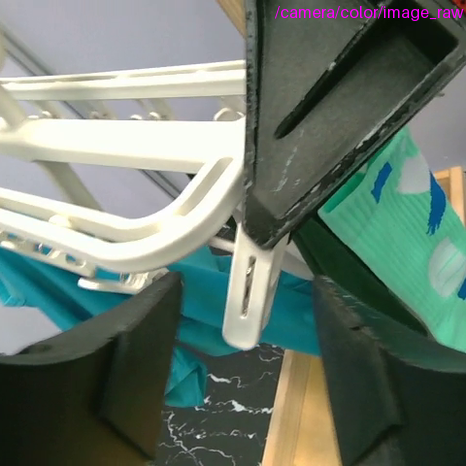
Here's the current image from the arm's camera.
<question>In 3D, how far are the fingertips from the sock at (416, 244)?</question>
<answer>17.1 cm</answer>
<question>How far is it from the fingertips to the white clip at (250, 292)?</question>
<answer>1.1 cm</answer>
